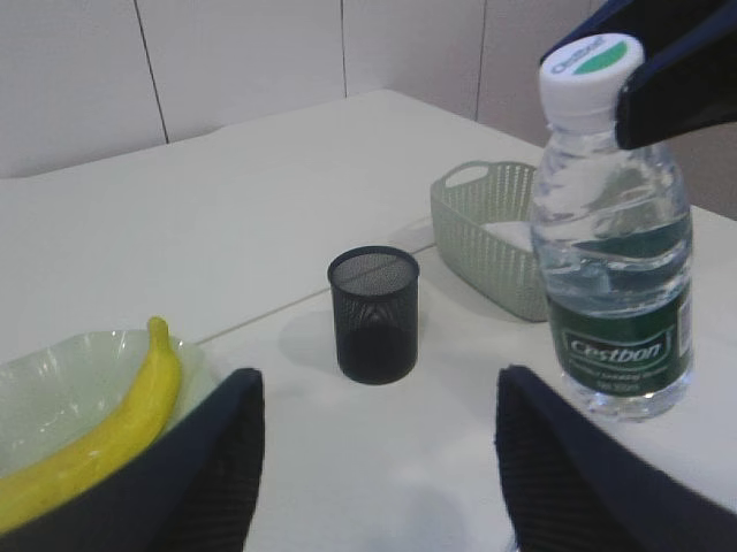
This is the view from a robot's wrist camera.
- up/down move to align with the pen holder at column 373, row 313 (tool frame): down 147mm
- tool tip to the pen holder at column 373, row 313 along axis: 334mm
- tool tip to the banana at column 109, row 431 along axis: 266mm
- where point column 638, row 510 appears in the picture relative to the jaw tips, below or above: below
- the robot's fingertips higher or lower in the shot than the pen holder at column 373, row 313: lower
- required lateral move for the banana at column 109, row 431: left
